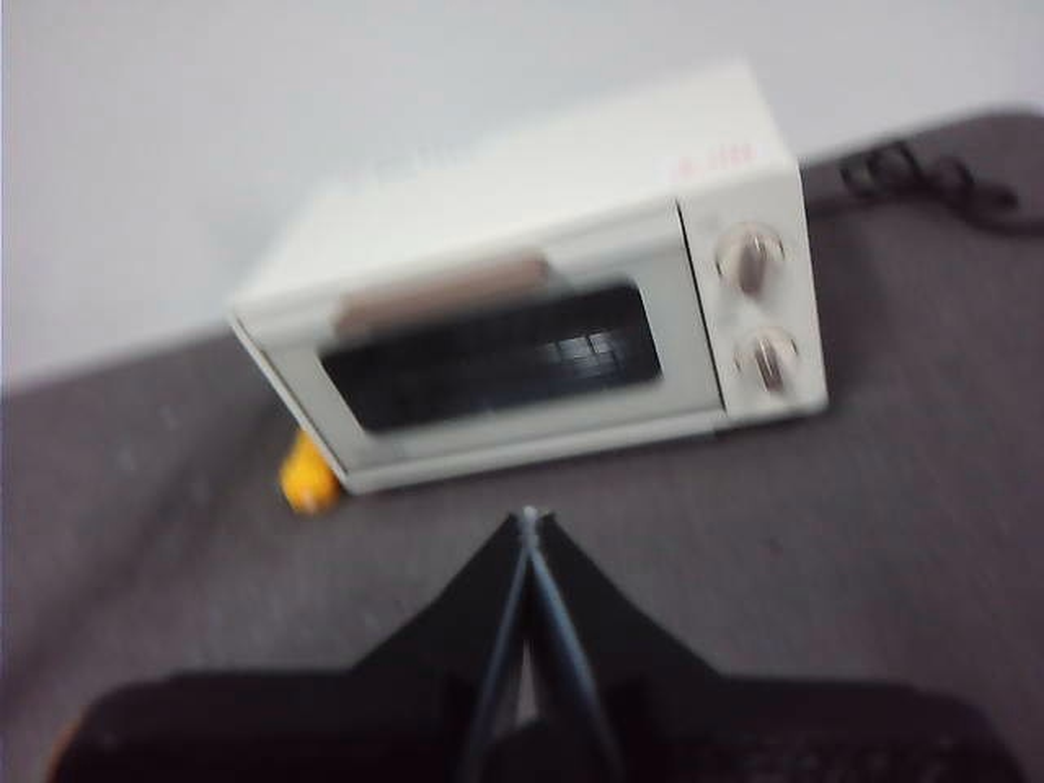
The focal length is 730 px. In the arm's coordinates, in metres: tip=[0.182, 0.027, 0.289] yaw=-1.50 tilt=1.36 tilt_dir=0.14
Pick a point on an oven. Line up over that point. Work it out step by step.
Oven: at (539, 278)
Spot straight below the gripper: below the picture
Gap right in the picture: about -0.020 m
Gap up in the picture: about 0.281 m
Picture right, in the arm's axes = (cos(yaw), sin(yaw)) = (cos(-1.50), sin(-1.50)) = (0.071, -0.997)
Picture up, in the arm's axes = (-sin(yaw), cos(yaw)) = (0.997, 0.071)
Move = gap right * picture right + gap up * picture up = -0.020 * (0.071, -0.997) + 0.281 * (0.997, 0.071) = (0.279, 0.040) m
Target = tip + move = (0.182, 0.027) + (0.279, 0.040) = (0.461, 0.067) m
Distance to move = sqrt(0.279^2 + 0.040^2) = 0.282 m
Lined up before the move (within 0.02 m)? 0.282 >= 0.02, so no
